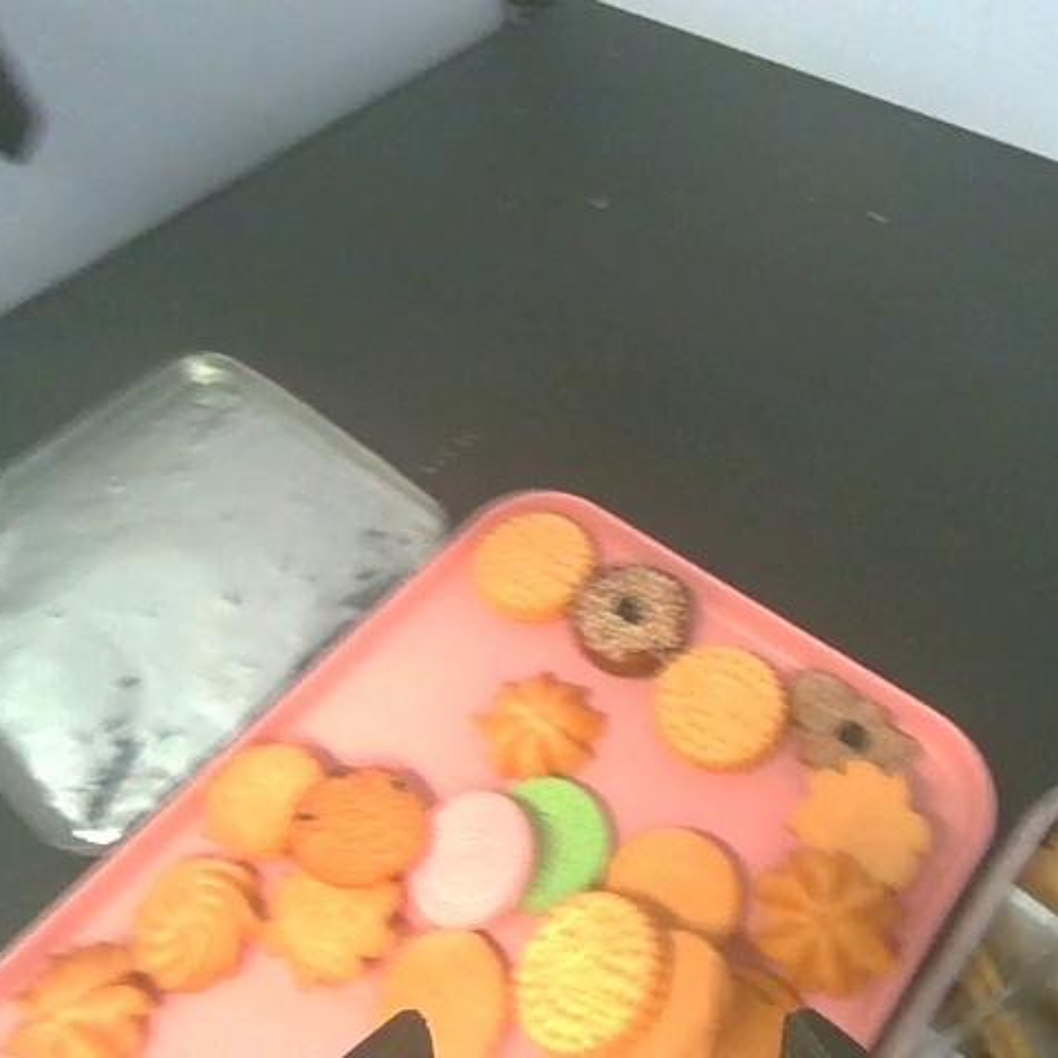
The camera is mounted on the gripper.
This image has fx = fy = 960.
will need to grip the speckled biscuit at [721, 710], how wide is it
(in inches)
The speckled biscuit at [721, 710] is roughly 1.8 in across.
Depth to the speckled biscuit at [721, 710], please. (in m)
The z-distance from the camera to the speckled biscuit at [721, 710] is 0.332 m.
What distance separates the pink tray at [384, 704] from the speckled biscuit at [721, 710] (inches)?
A straight line from the pink tray at [384, 704] to the speckled biscuit at [721, 710] would be 4.8 in long.
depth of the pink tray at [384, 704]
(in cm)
From where the picture was taken, the pink tray at [384, 704] is about 35.2 cm away.
